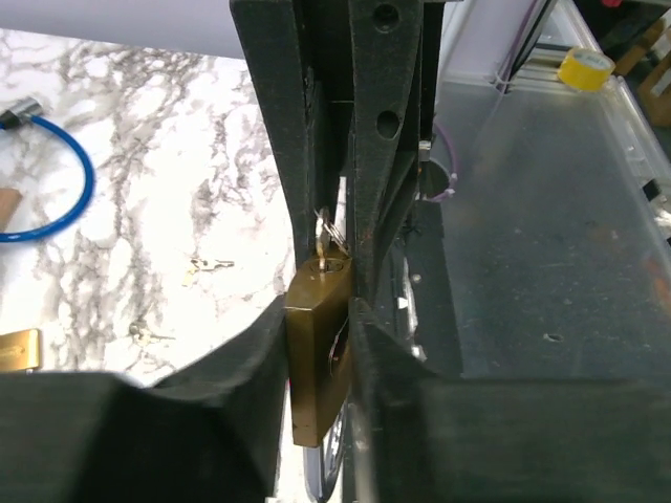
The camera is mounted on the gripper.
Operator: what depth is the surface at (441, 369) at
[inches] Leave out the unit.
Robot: 19.8
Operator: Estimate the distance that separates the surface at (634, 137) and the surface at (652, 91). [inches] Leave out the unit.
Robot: 78.3
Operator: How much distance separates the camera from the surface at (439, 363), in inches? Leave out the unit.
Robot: 20.0
